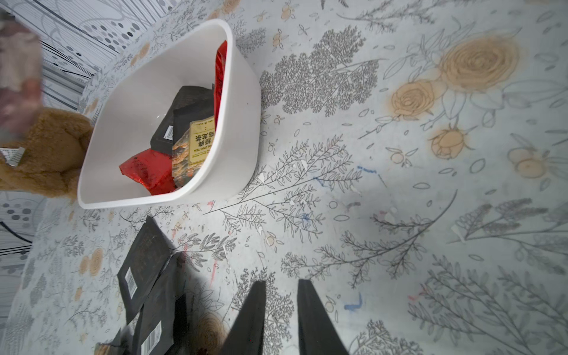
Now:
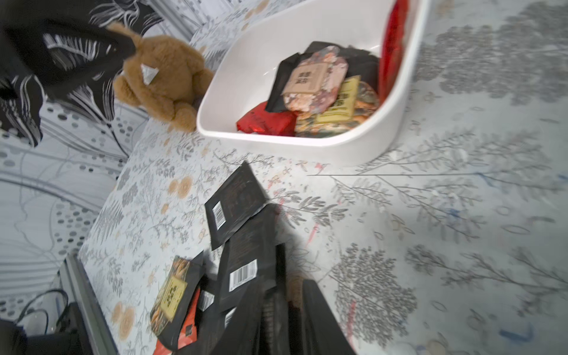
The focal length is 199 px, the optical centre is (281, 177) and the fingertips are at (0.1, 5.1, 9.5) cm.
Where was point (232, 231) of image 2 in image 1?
[144, 295]
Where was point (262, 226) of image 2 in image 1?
[167, 281]
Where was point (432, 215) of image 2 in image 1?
[292, 223]
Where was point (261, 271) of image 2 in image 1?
[164, 332]
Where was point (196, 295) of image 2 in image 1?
out of view
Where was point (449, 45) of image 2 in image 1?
[284, 72]
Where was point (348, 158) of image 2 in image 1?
[223, 191]
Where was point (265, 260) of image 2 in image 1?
[167, 319]
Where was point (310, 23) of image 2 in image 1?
[172, 70]
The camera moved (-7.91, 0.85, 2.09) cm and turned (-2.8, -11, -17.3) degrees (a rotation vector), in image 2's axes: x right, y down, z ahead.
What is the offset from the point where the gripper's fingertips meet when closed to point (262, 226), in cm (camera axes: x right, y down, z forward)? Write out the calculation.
Match in image 1: (167, 281)
Lens distortion: small
Corrected for the turn = (167, 281) rotated by (2.8, 11, 17.3) degrees = (194, 231)
Disparity in x = 194 − 262 = -68 px
Pixels from centre = 194 − 281 = -87 px
Depth = (focal length × move right − pixels from centre × move ahead) / disparity = (199 × (-7.91) − (-87) × 2.09) / (-68) = (-1574.09 − (-181.83)) / (-68) = -1392.26 / (-68) = 20.5 cm
Right of the camera ≈ -1.9 cm
Down from the camera ≈ 4.7 cm
Offset = (right, down, depth) − fingertips = (-1.9, 4.7, 20.5) − (0.1, 5.1, 9.5) = (-2.0, -0.4, 11.0) cm
If I closed now, would that point be between the fingertips? no
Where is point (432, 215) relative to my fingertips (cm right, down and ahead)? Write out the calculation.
Match in image 1: (292, 223)
Lens distortion: small
Corrected for the turn = (292, 223) rotated by (2.8, 11, 17.3) degrees = (317, 221)
Disparity in x = 317 − 432 = -115 px
Pixels from centre = 317 − 281 = 36 px
Depth = (focal length × move right − pixels from centre × move ahead) / disparity = (199 × (-7.91) − 36 × 2.09) / (-115) = (-1574.09 − 75.24) / (-115) = -1649.33 / (-115) = 14.3 cm
Right of the camera ≈ 10.9 cm
Down from the camera ≈ 2.5 cm
Offset = (right, down, depth) − fingertips = (10.9, 2.5, 14.3) − (0.1, 5.1, 9.5) = (10.8, -2.6, 4.8) cm
If I closed now, would that point be between the fingertips? no
